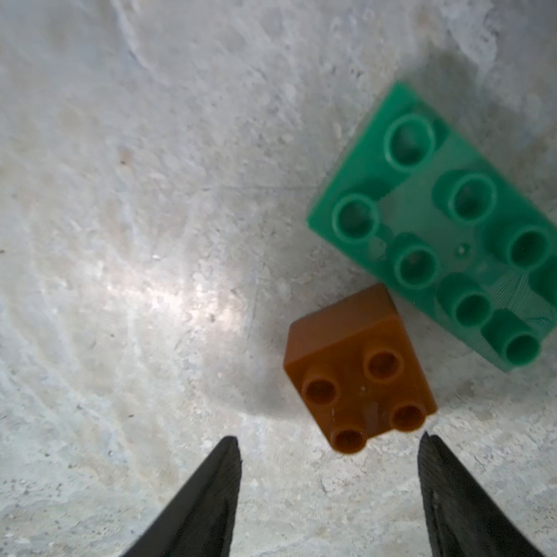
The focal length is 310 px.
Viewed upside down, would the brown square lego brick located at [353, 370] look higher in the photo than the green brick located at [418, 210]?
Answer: yes
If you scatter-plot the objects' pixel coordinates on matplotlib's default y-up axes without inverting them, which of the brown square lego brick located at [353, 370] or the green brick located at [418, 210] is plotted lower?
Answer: the green brick
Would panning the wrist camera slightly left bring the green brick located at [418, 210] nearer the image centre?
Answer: no
